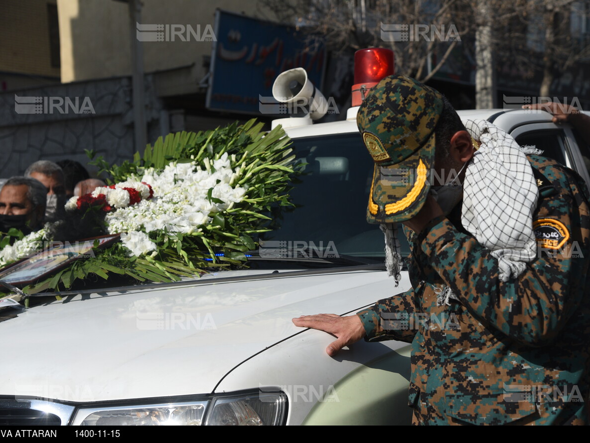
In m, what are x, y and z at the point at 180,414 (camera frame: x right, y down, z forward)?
(-0.29, 0.48, 1.63)

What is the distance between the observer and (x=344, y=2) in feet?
36.7

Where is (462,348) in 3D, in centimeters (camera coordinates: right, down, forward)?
(43, 33, 167)

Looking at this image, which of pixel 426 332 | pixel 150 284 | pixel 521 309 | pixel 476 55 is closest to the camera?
pixel 521 309

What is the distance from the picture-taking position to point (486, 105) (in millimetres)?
10244

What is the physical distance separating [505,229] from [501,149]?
0.22m

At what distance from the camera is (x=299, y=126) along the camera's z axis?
352 centimetres

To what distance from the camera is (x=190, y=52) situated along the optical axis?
1358cm

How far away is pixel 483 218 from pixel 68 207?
2.12 meters

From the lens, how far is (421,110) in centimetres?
156

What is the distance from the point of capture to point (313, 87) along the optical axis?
11.5 feet

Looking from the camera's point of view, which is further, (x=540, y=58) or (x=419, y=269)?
(x=540, y=58)

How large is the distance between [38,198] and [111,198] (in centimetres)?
206

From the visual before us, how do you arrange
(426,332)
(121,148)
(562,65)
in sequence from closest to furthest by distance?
(426,332), (121,148), (562,65)

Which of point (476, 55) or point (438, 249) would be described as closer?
point (438, 249)

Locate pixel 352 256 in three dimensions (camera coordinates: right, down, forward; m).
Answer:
(0.23, 0.14, 2.62)

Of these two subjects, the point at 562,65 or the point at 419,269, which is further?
the point at 562,65

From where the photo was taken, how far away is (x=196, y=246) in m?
2.73

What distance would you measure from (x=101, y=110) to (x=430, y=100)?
1256 centimetres

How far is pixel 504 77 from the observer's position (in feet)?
50.6

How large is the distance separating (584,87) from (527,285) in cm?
1895

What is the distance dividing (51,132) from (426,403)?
46.8ft

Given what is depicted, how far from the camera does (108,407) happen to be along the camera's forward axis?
5.46 feet
